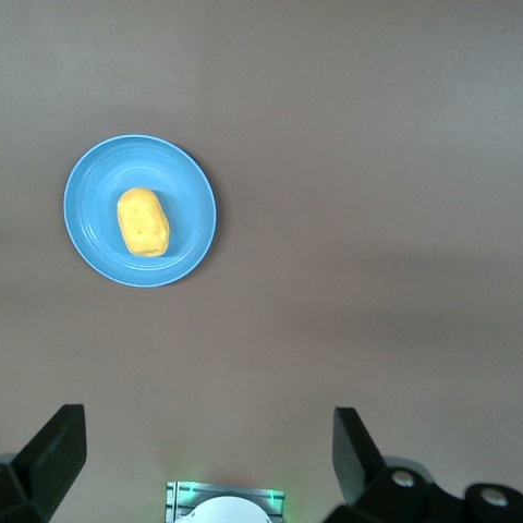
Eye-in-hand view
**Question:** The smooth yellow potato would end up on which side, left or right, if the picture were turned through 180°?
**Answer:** Right

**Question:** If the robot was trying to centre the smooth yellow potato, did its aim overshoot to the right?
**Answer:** Yes

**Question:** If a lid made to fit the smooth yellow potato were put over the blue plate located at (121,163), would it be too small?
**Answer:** Yes

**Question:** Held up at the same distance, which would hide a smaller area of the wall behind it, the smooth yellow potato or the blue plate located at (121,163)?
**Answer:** The smooth yellow potato

